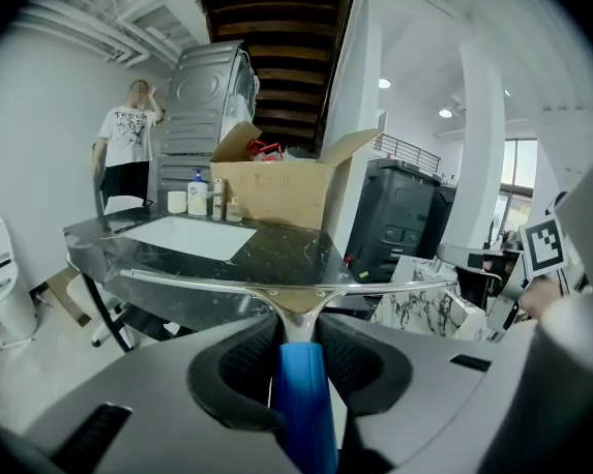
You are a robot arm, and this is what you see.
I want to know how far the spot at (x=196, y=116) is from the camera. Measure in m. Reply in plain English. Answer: From the viewpoint of this photo, the spot at (x=196, y=116) is 0.761 metres away.
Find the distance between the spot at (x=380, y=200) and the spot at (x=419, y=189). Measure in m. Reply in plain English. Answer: The 3D distance between the spot at (x=380, y=200) and the spot at (x=419, y=189) comes to 0.325 metres.
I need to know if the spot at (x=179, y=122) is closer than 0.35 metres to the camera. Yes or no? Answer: No.
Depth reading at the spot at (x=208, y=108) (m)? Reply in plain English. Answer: Along the camera's viewing axis, the spot at (x=208, y=108) is 0.749 metres out.
